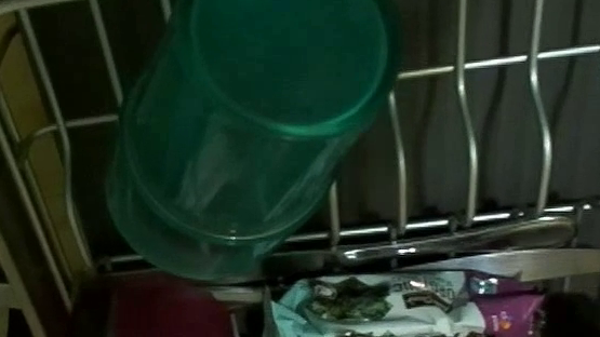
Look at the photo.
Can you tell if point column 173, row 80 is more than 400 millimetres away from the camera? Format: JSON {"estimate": false}
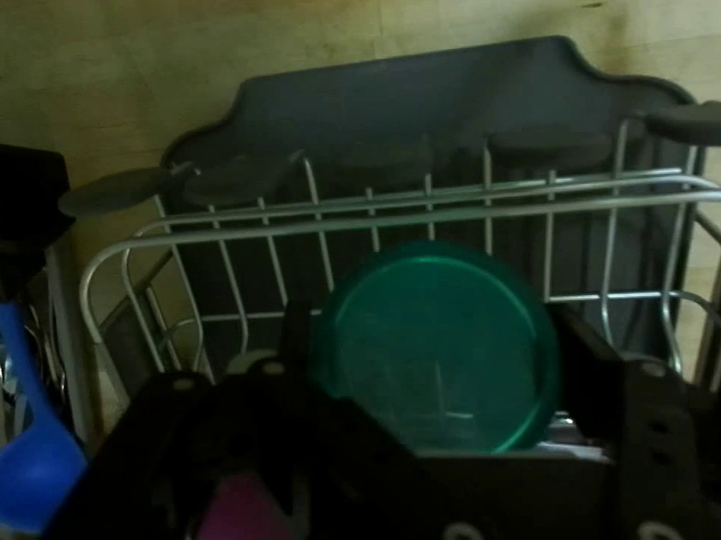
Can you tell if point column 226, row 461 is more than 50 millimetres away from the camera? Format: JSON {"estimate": true}
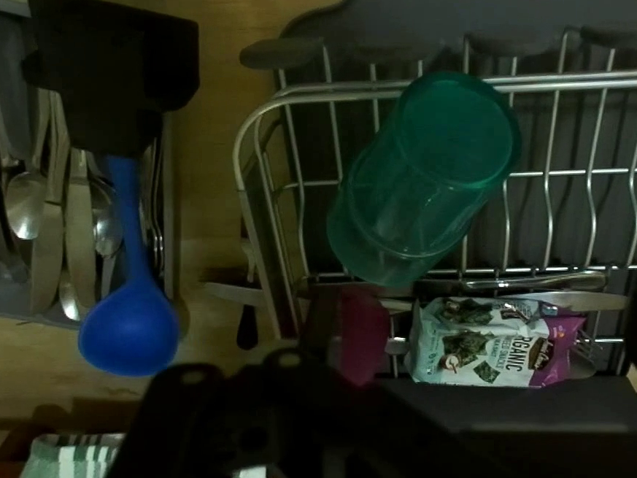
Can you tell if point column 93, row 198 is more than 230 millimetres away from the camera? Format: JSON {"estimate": true}
